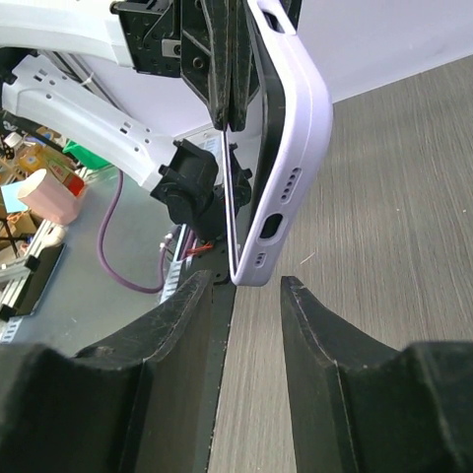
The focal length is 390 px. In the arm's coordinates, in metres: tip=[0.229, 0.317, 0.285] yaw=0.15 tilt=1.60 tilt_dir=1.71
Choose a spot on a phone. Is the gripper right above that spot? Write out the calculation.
Phone: pixel (293, 89)
Going straight down, the gripper lands at: (380, 444)
Error right in the picture: about 0.045 m (measured parallel to the ground, though from here the point appears left of the landing spot)
Error up in the picture: about 0.000 m
Picture right, in the arm's axes = (cos(yaw), sin(yaw)) = (cos(0.15), sin(0.15)) = (0.989, 0.149)
Picture up, in the arm's axes = (-sin(yaw), cos(yaw)) = (-0.149, 0.989)
Move = error right * picture right + error up * picture up = 0.045 * (0.989, 0.149) + 0.000 * (-0.149, 0.989) = (0.045, 0.007) m
Target = tip + move = (0.229, 0.317) + (0.045, 0.007) = (0.274, 0.324) m
Length of the move = sqrt(0.045^2 + 0.007^2) = 0.046 m
Lined up (within 0.02 m)? 0.046 >= 0.02, so no
